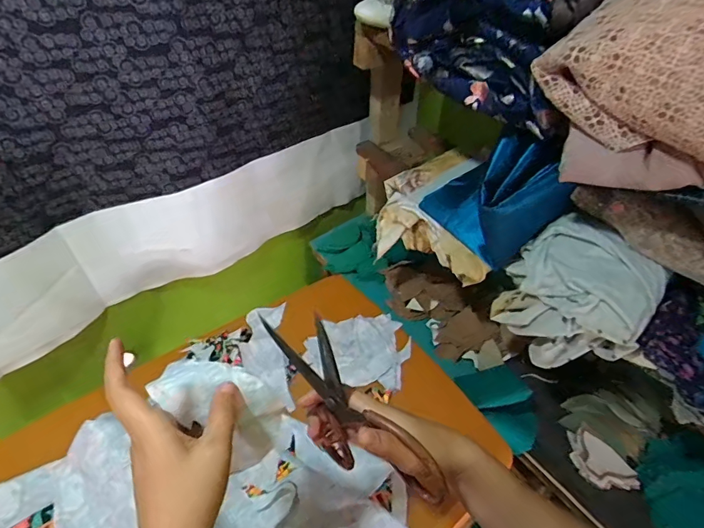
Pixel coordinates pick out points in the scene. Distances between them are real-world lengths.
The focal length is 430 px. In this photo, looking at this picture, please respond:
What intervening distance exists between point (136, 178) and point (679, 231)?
0.835 meters

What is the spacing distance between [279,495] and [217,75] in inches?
26.36

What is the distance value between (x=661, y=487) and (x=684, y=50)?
63.3 cm

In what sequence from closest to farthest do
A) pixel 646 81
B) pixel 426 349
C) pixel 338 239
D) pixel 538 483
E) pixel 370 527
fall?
pixel 646 81 → pixel 370 527 → pixel 538 483 → pixel 426 349 → pixel 338 239

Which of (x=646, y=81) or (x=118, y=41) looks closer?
(x=646, y=81)

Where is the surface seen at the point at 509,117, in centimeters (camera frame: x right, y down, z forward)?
(21.8, -20.3, 59.6)

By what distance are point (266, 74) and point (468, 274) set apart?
20.51 inches

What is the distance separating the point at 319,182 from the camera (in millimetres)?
1075

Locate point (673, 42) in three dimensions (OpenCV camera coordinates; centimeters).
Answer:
(30.2, -20.8, 40.4)

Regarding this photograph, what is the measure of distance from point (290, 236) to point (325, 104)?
0.394 meters

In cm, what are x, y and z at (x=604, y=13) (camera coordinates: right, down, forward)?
(27.0, -26.7, 45.9)

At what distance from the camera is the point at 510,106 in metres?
0.584

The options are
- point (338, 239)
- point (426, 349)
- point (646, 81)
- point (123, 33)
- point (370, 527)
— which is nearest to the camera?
point (646, 81)

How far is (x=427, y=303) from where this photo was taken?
3.072 ft

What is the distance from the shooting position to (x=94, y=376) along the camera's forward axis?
1036 mm

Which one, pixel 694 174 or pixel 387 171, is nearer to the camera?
pixel 694 174

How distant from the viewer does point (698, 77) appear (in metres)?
0.395

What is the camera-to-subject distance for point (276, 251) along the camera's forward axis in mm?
1209

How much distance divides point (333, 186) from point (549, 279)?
64.2 centimetres

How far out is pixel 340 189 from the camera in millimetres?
1135

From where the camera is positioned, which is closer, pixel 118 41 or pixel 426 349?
pixel 118 41

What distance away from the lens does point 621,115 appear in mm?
460

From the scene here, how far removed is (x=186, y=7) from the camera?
650 mm
